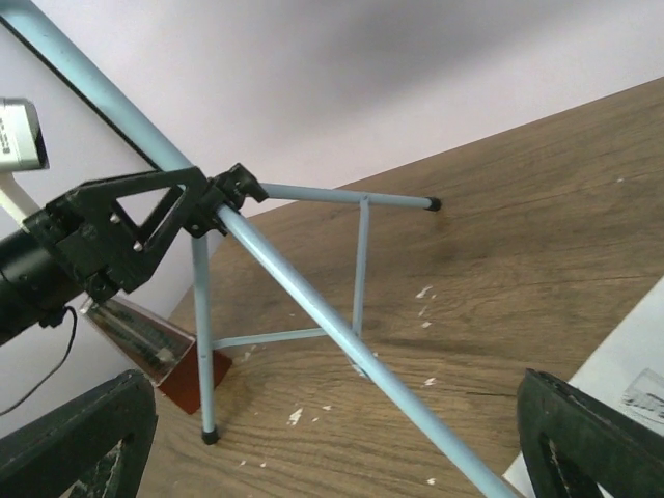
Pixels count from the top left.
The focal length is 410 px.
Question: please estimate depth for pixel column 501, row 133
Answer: Roughly 22.9 in.

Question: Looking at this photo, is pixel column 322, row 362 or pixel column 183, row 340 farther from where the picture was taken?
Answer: It's pixel column 183, row 340.

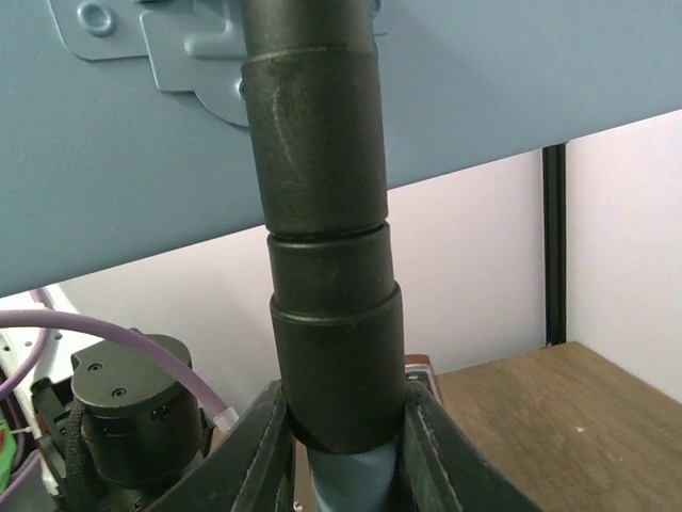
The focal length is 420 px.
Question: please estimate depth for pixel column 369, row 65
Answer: Roughly 2.5 in.

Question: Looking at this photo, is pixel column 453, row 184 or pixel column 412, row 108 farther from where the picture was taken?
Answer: It's pixel column 453, row 184.

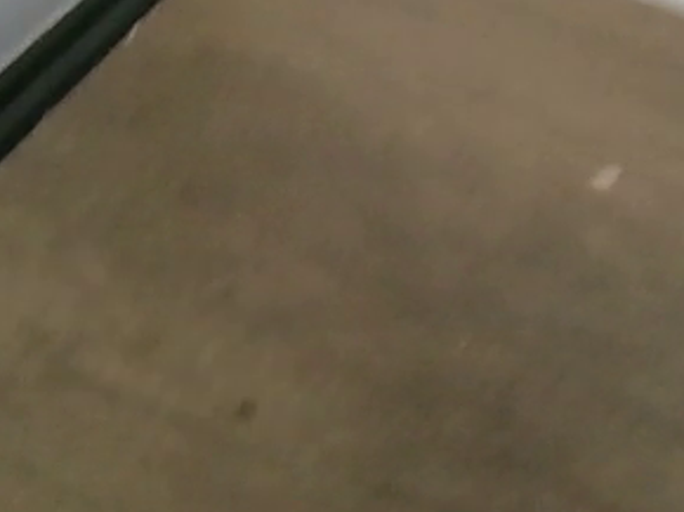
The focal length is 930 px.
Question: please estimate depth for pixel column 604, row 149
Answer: Roughly 16.0 in.

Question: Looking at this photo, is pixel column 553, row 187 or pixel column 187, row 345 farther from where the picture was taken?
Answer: It's pixel column 553, row 187.

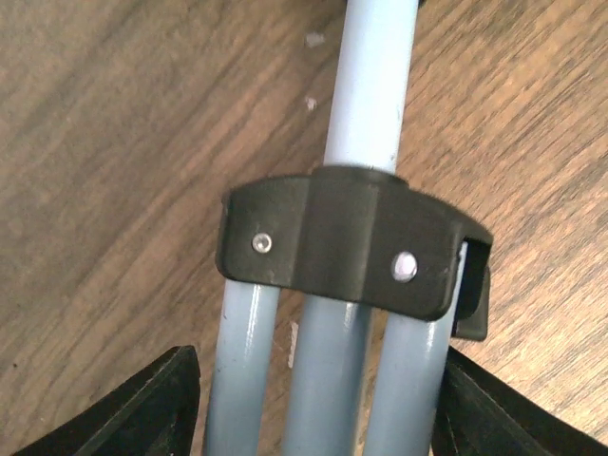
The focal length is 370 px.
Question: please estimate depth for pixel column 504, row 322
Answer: Roughly 4.7 in.

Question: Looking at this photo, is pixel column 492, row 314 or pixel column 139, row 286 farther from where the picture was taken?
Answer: It's pixel column 139, row 286.

